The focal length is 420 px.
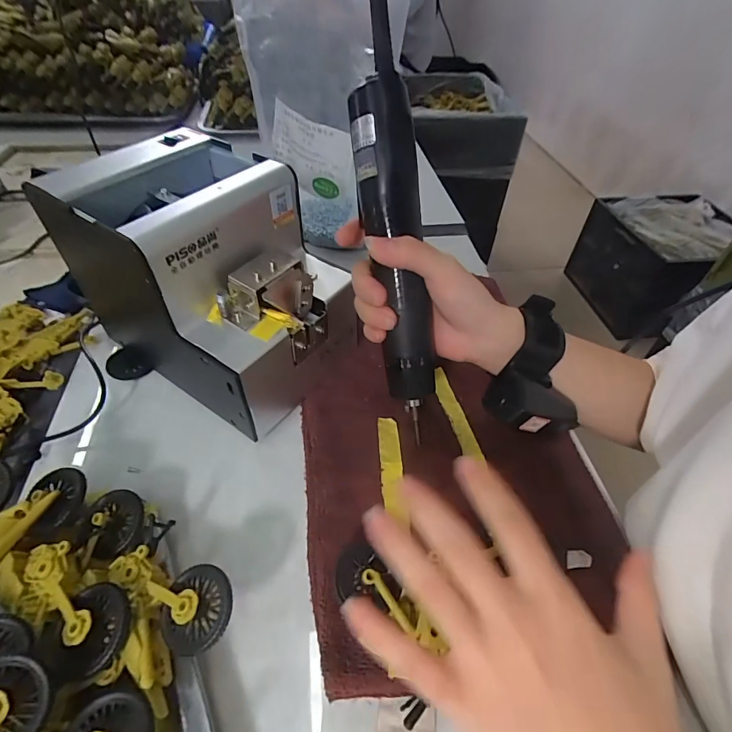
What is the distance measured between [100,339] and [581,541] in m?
0.41

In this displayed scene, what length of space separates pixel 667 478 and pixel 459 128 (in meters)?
1.13

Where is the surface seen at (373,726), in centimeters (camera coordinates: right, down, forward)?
(0.4, 18.0, 21.1)

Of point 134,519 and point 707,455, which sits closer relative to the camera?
point 707,455

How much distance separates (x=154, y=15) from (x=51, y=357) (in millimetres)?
795

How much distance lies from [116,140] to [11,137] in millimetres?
146

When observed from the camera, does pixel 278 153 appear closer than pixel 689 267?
Yes

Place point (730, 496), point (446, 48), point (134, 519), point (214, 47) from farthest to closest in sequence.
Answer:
point (446, 48) > point (214, 47) > point (134, 519) > point (730, 496)

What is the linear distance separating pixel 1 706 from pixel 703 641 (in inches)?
12.36

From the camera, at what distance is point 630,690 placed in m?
0.16

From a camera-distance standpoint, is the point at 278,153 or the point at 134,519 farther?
the point at 278,153

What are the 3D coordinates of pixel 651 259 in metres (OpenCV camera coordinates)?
(0.937, -0.349, 1.390)

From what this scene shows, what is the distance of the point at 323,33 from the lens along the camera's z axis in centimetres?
37.5

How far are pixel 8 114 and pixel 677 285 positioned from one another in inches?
66.57

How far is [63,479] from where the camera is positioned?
25.6 centimetres

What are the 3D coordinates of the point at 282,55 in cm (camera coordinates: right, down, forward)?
(-8.7, -32.5, 44.2)

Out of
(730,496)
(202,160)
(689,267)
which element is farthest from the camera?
(689,267)

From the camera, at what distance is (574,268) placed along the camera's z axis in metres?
1.65

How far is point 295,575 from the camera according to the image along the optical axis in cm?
25.6

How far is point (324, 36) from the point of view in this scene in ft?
1.25

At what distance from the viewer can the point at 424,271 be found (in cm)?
26.2

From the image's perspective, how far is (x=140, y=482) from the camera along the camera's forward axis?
292 millimetres

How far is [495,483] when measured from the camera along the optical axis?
0.21 m
